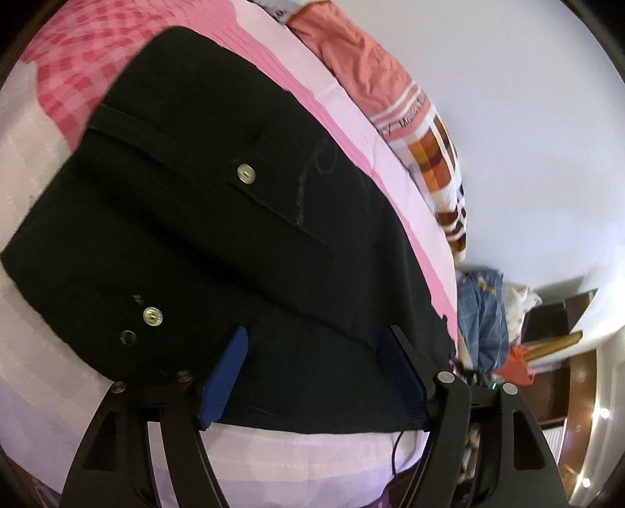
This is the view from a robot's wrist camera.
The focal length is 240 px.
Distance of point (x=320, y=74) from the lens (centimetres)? 34.2 cm
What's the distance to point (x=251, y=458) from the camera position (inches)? 5.3 in
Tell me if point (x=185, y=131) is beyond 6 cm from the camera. Yes
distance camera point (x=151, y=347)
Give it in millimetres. 101 mm
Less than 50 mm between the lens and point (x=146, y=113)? No
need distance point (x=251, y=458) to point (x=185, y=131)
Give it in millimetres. 230 mm
